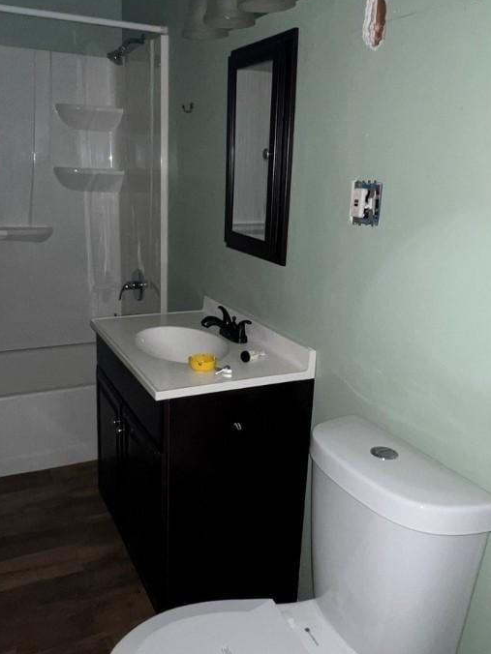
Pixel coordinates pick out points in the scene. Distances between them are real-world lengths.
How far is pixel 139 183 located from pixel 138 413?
150 centimetres

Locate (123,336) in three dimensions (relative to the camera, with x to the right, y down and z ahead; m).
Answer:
(-0.42, 0.03, 1.97)

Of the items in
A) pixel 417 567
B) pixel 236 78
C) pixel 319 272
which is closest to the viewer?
pixel 417 567

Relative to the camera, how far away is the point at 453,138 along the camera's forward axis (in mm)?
1134

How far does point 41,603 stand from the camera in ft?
6.14

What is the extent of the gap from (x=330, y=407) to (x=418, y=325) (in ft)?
1.46

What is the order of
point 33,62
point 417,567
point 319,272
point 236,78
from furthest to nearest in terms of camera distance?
point 33,62
point 236,78
point 319,272
point 417,567

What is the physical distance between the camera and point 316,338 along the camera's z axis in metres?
1.66

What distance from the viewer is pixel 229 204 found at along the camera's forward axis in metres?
2.06

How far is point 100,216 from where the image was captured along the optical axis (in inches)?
126

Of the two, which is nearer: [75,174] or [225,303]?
[225,303]

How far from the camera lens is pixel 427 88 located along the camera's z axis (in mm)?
1192

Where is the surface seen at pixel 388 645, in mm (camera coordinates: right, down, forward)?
(293, 651, 1160)

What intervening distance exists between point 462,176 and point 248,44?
1.05 metres

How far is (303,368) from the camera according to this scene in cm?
168

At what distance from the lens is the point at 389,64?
1.30 m

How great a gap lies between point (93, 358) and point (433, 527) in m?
2.55

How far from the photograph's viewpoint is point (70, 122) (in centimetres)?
308

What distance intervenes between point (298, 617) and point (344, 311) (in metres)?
0.76

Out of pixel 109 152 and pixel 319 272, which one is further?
pixel 109 152

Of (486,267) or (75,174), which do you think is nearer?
(486,267)

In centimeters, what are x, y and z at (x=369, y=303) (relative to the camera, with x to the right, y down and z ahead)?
(31, -6, 142)

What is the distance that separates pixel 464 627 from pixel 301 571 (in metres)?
0.70
